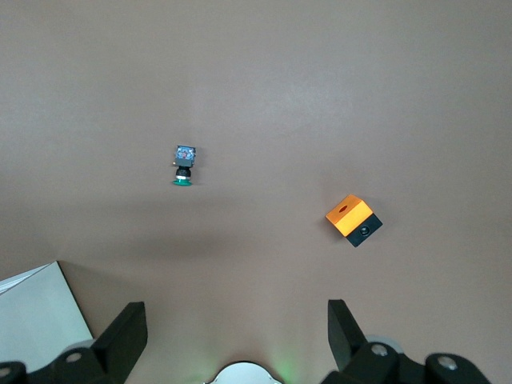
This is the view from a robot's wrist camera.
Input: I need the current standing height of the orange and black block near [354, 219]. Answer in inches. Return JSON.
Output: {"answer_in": 3.0}
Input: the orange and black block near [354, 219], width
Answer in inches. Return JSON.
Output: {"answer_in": 3.4}
